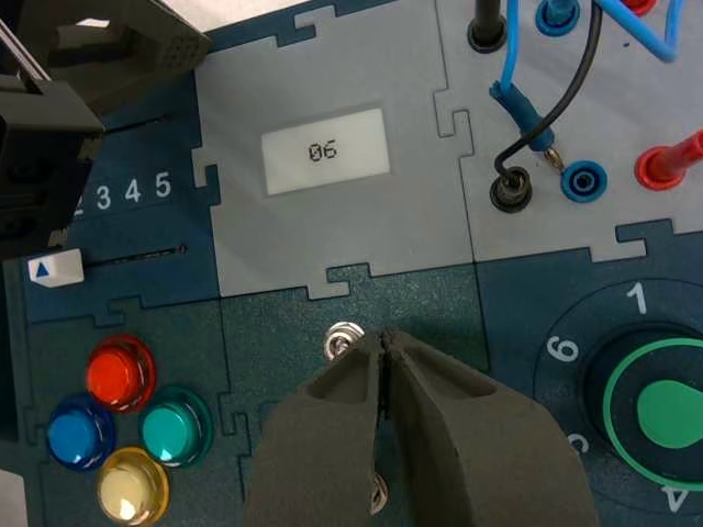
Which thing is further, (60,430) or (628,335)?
(60,430)

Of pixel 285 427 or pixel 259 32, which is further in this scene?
pixel 259 32

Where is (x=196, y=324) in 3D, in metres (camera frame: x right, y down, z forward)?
(-0.062, 0.024, 0.187)

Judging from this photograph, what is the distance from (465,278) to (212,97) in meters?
0.122

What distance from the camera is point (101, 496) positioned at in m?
0.188

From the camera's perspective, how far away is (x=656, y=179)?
0.145 m

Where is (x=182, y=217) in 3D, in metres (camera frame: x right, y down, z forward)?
(-0.068, -0.019, 0.190)

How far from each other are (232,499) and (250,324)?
69mm

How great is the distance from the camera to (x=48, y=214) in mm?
95

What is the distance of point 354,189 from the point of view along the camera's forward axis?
17.2 cm

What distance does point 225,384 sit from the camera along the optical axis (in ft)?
0.601

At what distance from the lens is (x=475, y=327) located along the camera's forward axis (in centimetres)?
16.0

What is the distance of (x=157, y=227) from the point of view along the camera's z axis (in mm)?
192

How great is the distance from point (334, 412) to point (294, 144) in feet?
0.398

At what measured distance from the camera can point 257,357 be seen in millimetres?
180

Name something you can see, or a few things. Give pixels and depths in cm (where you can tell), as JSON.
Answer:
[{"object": "grey display", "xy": [325, 149], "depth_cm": 17.6}, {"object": "green knob", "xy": [687, 412], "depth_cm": 12.5}, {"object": "top switch", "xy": [339, 339]}]

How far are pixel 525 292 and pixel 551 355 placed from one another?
22mm
